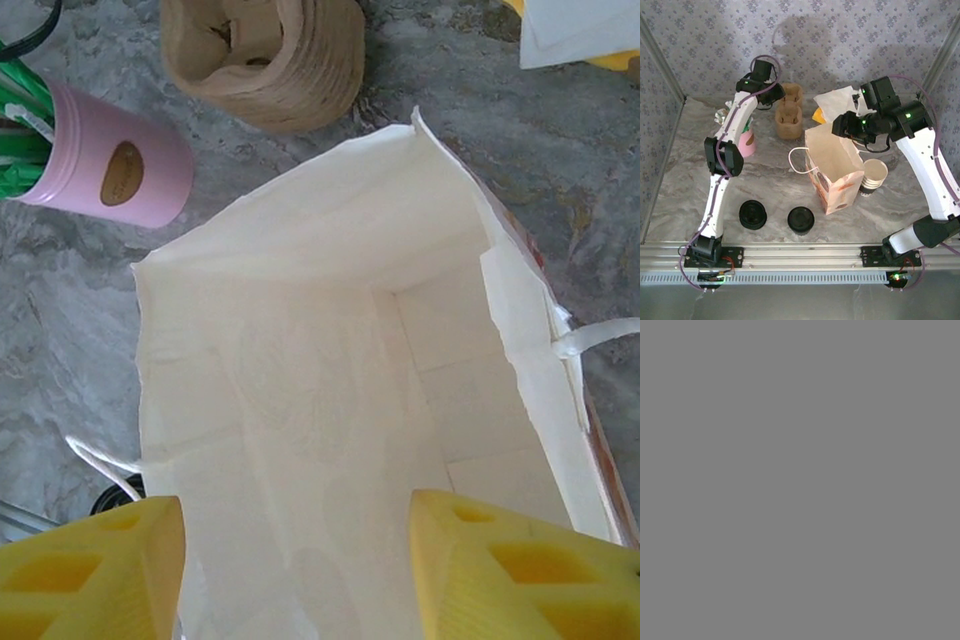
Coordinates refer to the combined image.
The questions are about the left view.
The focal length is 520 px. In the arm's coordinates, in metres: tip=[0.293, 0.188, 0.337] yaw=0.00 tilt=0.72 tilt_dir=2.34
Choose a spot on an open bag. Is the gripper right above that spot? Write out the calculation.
Open bag: pixel (264, 347)
Spot straight below the gripper: (530, 387)
Gap right in the image ≈ -0.094 m
Gap up in the image ≈ 0.032 m
Image right, in the arm's axes = (cos(yaw), sin(yaw)) = (cos(0.00), sin(0.00)) = (1.000, 0.000)
Image up, in the arm's axes = (-sin(yaw), cos(yaw)) = (0.000, 1.000)
Move = gap right × image right + gap up × image up = -0.094 × (1.000, 0.000) + 0.032 × (0.000, 1.000) = (-0.094, 0.032) m
Goal = tip + move = (0.293, 0.188) + (-0.094, 0.032) = (0.199, 0.220) m
Distance to move = √((-0.094)² + 0.032²) = 0.099 m
Lined up (within 0.02 m)? 0.099 ≥ 0.02, so no
